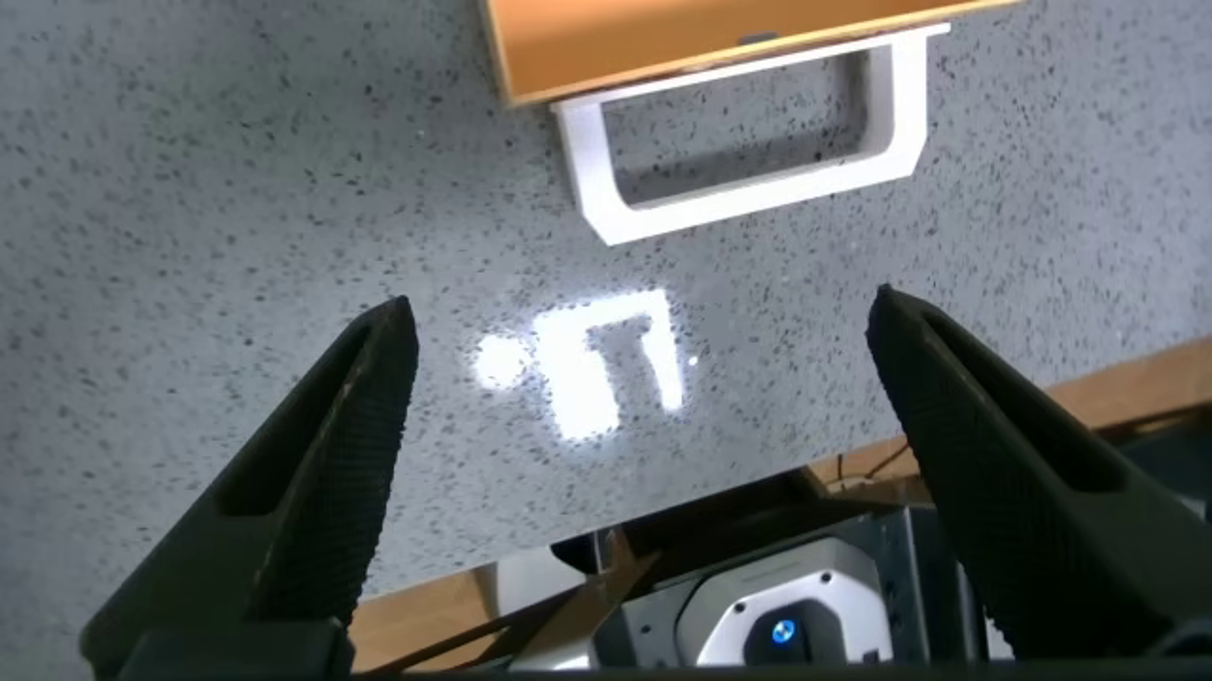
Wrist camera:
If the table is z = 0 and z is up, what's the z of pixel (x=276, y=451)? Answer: 18.8 cm.
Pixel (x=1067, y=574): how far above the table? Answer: 22.0 cm.
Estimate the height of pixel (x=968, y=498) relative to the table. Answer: 20.1 cm.
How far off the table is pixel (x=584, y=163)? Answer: 3.5 cm.
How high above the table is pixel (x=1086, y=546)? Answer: 22.2 cm.
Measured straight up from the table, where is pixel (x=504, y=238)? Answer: 0.0 cm.
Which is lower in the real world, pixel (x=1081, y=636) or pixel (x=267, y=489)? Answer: Pixel (x=267, y=489).
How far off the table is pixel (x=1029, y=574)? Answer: 21.5 cm.
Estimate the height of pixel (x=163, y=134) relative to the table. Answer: 0.0 cm.
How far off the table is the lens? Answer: 26.8 cm.
